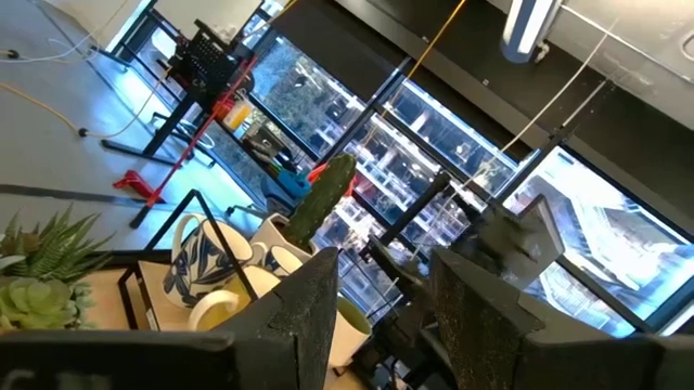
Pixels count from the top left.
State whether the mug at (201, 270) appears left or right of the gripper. Left
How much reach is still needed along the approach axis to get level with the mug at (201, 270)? About 0.294 metres
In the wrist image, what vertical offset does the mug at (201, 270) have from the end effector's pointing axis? 0.185 metres down
